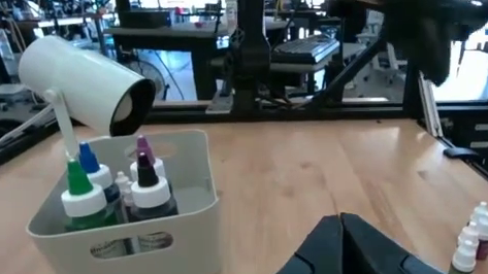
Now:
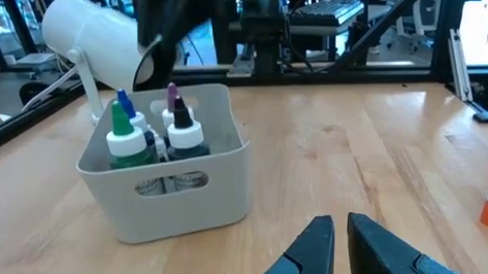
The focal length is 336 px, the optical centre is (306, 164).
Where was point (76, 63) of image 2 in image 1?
[52, 102]
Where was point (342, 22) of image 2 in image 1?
[318, 60]
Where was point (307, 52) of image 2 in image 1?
[286, 87]
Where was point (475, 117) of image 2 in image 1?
[445, 153]
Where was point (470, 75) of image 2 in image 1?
[440, 112]
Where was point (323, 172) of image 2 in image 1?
[300, 210]
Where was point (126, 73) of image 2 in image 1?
[103, 113]
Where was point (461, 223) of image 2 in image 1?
[434, 259]
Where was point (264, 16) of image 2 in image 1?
[245, 56]
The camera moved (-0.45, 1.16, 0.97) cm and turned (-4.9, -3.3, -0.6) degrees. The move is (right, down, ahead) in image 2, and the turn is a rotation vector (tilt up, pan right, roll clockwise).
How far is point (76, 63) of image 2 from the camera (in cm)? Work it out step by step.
In image 1: (52, 102)
Lens distortion: small
With the camera's turn undone = (52, 102) rotated by (4.9, 3.3, 0.6) degrees = (77, 72)
Disparity in y = 72 - 63 = 9 px, too small to triangulate
Depth by eye ~ 46.9 cm
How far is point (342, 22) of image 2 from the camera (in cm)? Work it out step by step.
In image 1: (318, 60)
Lens distortion: small
With the camera's turn undone = (318, 60) rotated by (4.9, 3.3, 0.6) degrees = (339, 27)
Disparity in y = 27 - 22 = 5 px, too small to triangulate
Depth by eye ~ 90.4 cm
